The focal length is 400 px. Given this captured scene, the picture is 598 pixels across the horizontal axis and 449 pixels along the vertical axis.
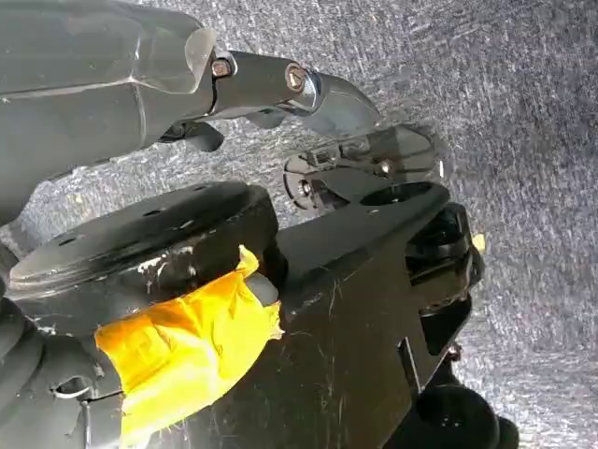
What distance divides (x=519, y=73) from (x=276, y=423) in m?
0.517

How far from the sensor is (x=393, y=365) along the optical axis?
0.183 metres

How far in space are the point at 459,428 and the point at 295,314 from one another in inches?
8.46

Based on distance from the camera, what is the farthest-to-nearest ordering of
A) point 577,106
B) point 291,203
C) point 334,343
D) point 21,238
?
point 21,238 > point 291,203 > point 577,106 > point 334,343

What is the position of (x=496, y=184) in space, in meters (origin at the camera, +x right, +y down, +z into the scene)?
(0.260, -0.052, 0.543)

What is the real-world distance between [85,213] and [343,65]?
57.5 centimetres

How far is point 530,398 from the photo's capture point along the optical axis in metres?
0.629

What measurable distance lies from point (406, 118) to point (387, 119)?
2.6 centimetres

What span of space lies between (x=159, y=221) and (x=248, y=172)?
534 millimetres

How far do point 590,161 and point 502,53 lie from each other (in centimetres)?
16.9

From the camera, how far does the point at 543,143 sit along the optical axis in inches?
20.13

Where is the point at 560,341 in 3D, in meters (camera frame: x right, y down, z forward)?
(0.370, 0.167, 0.586)

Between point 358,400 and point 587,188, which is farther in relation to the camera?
point 587,188

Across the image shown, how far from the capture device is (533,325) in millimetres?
590

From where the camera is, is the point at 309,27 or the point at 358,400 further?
the point at 309,27

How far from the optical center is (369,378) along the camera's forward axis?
0.170 m

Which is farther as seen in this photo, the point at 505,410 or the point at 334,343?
the point at 505,410

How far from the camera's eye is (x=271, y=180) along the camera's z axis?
64.5cm

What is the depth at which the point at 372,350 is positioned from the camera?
0.562ft

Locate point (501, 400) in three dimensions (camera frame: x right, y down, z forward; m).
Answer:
(0.318, 0.279, 0.645)

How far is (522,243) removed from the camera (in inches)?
21.91

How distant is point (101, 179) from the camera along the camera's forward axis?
743 mm

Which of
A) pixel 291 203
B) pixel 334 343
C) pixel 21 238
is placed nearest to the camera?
pixel 334 343
